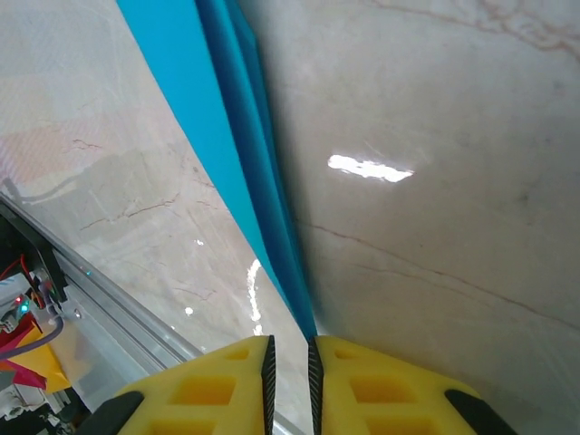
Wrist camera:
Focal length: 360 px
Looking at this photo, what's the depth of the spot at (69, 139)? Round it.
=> 7 inches
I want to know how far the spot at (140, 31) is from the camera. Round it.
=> 3 inches
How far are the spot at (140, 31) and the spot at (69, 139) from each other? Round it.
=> 5 inches
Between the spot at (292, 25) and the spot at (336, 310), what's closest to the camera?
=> the spot at (292, 25)
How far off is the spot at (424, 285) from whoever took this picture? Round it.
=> 3 inches
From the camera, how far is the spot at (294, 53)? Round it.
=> 3 inches
